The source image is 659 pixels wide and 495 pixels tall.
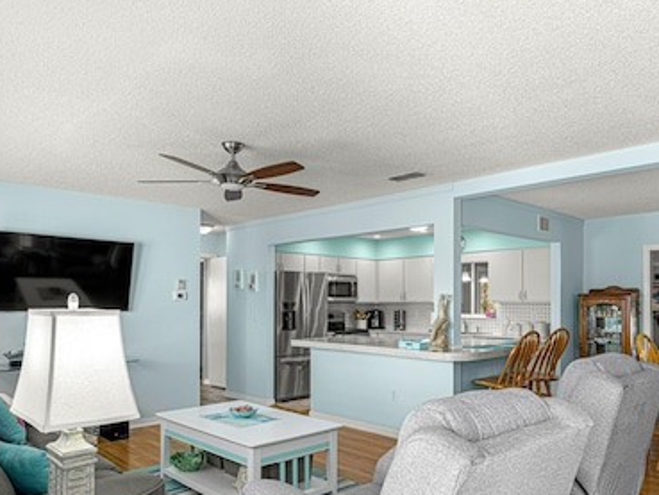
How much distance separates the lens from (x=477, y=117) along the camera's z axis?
11.1 feet

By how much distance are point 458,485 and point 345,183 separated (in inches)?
159

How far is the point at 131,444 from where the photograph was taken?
5164 mm

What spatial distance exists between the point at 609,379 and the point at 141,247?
16.3 ft

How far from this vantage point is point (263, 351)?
7.19 metres

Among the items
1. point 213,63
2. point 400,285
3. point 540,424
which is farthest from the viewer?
point 400,285

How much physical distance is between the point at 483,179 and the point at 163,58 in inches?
123

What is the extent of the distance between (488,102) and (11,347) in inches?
184

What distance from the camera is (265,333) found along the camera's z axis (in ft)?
23.6

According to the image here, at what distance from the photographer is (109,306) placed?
5.76m

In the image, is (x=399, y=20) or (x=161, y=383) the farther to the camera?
(x=161, y=383)

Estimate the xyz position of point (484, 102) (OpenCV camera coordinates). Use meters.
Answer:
(0.87, -0.80, 3.15)

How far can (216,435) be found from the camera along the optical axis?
11.1 ft

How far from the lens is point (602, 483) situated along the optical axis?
8.00ft

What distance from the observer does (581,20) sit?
226cm

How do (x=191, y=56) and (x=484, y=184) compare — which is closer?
(x=191, y=56)

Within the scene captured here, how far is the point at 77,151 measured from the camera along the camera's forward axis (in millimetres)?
4197

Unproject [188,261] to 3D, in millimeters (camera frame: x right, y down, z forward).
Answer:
(-1609, 185, 6399)

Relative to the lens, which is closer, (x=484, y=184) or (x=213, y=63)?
(x=213, y=63)

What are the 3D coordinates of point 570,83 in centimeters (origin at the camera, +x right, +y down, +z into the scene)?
(123, -83, 287)

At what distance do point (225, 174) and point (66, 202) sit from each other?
8.79 feet

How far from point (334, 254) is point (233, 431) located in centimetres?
506

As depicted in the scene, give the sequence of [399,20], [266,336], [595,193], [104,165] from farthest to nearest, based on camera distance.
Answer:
[266,336]
[595,193]
[104,165]
[399,20]
